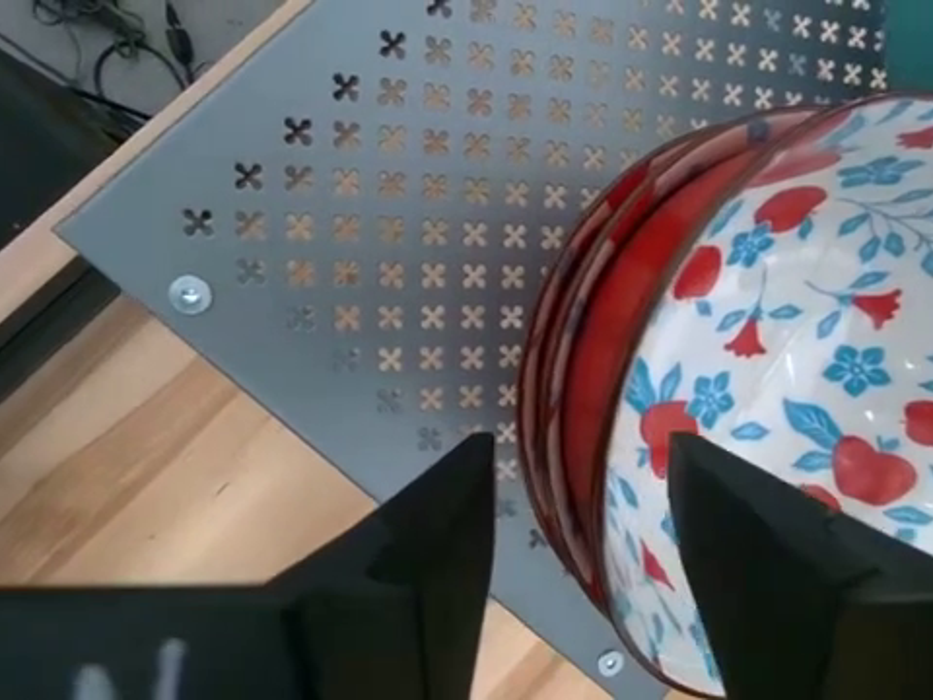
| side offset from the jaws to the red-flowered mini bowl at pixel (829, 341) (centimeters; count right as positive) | +6.8 |
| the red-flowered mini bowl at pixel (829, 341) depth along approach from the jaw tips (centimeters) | 6.0 |
